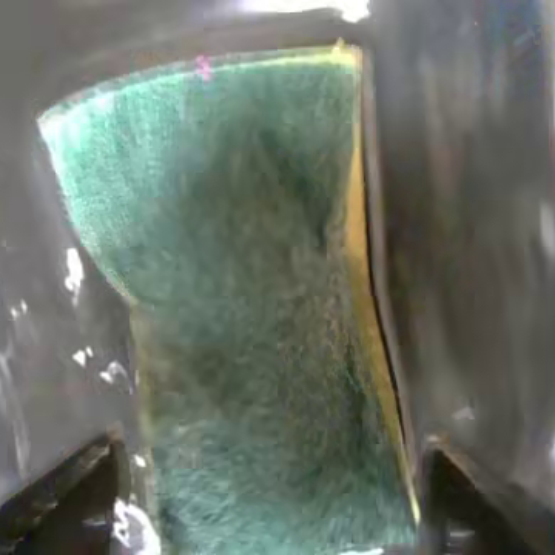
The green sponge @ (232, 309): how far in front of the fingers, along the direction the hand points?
0.8 centimeters
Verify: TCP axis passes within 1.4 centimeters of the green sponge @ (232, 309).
no
